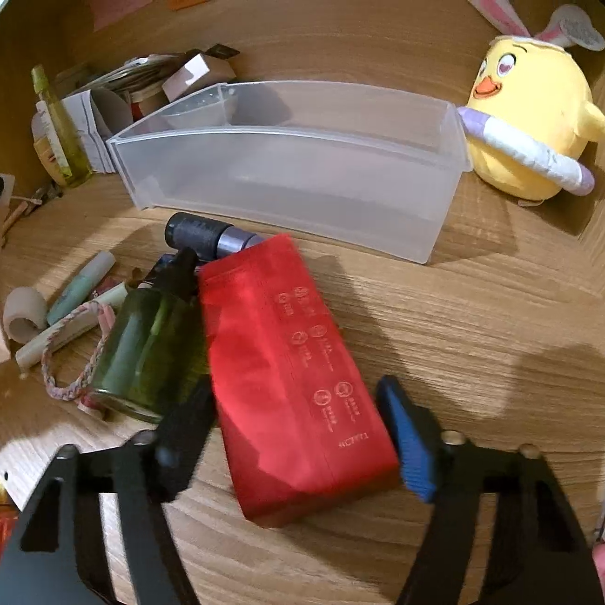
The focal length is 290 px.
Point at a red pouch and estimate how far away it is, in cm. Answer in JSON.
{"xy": [307, 442], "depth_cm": 8.4}
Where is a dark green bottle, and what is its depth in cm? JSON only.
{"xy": [152, 360], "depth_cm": 10.2}
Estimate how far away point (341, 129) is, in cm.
25.0
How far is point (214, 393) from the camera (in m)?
0.100
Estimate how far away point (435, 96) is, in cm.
24.9
